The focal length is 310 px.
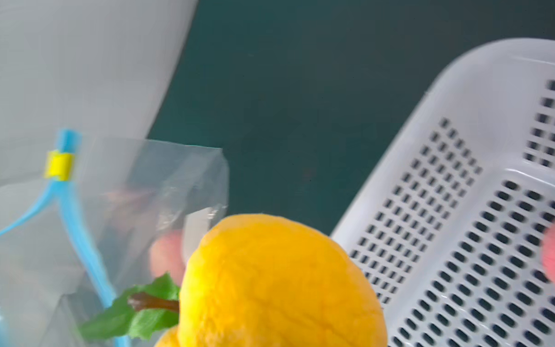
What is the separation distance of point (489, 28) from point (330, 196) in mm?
210

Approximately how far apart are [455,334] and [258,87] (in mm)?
376

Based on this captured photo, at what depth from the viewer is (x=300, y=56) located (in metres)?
0.46

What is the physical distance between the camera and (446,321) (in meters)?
0.26

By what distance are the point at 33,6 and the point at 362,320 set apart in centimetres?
64.7

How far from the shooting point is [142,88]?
64.0 cm

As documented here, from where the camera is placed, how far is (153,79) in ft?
2.14

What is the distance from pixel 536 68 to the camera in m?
0.20

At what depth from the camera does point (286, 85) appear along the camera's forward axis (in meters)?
0.45

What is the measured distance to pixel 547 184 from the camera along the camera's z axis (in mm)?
256

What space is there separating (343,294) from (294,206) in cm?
30.2

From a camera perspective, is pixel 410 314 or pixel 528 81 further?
pixel 410 314

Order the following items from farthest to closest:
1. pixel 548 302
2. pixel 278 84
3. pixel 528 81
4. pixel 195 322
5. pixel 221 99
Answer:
pixel 221 99, pixel 278 84, pixel 548 302, pixel 528 81, pixel 195 322

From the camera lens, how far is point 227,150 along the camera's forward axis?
477 millimetres

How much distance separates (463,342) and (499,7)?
29.1 centimetres

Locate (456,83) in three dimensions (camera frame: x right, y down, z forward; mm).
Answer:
(113, -52, 214)

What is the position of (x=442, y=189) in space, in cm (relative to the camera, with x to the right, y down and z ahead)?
(12.8, 1.3, 25.6)

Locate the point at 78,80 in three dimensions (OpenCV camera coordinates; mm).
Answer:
(-370, -159, 552)

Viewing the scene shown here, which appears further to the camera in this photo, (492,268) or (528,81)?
(492,268)

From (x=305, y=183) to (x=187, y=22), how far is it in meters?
0.48

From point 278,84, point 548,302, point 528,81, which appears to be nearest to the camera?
point 528,81

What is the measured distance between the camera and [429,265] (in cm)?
27.8

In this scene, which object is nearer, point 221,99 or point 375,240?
point 375,240
